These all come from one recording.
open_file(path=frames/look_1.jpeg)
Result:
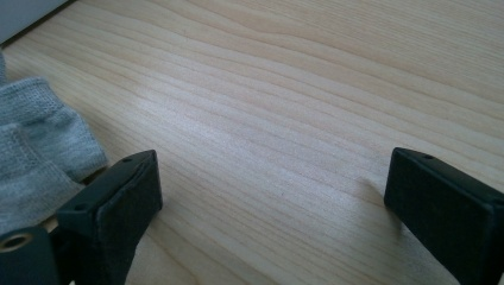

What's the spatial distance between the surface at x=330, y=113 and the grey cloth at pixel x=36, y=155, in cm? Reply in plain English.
Measured in 3D, the distance from the surface at x=330, y=113 to the grey cloth at pixel x=36, y=155 is 11.3 cm.

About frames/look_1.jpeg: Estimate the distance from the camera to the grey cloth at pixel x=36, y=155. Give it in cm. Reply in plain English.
Along the camera's viewing axis, the grey cloth at pixel x=36, y=155 is 8.2 cm out.

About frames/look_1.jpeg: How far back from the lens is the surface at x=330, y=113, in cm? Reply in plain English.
The surface at x=330, y=113 appears at a camera distance of 11.8 cm.

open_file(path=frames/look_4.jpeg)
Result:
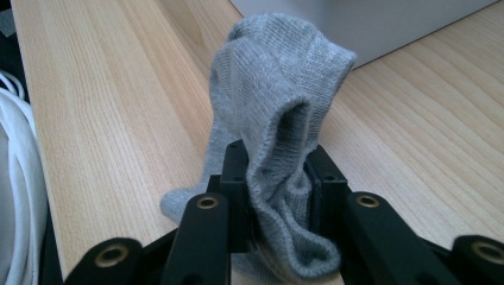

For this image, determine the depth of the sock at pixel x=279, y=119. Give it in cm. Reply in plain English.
The sock at pixel x=279, y=119 appears at a camera distance of 7.1 cm.

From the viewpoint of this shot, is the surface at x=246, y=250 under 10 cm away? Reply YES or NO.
YES

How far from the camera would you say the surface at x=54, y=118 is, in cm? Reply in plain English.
The camera depth at the surface at x=54, y=118 is 16.5 cm.

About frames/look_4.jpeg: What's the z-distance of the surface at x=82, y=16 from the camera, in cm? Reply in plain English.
The camera sees the surface at x=82, y=16 at a depth of 21.3 cm.

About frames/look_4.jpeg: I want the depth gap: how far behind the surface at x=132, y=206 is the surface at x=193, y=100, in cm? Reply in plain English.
From the viewpoint, the surface at x=193, y=100 is farther than the surface at x=132, y=206 by approximately 3.0 cm.

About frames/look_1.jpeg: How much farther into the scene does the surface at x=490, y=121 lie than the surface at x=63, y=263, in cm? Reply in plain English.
The surface at x=490, y=121 is farther from the camera than the surface at x=63, y=263 by 6.4 cm.

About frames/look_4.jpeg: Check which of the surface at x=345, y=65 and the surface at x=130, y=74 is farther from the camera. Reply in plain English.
Measured from the camera, the farther of the surface at x=345, y=65 and the surface at x=130, y=74 is the surface at x=130, y=74.

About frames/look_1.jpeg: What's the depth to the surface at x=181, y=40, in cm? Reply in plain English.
From the lens, the surface at x=181, y=40 is about 14.0 cm away.

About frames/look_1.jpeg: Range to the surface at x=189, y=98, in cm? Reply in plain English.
Along the camera's viewing axis, the surface at x=189, y=98 is 12.2 cm out.

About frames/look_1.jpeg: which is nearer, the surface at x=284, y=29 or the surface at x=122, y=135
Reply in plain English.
Looking at the surface at x=284, y=29 and the surface at x=122, y=135, the camera sits closer to the surface at x=122, y=135.

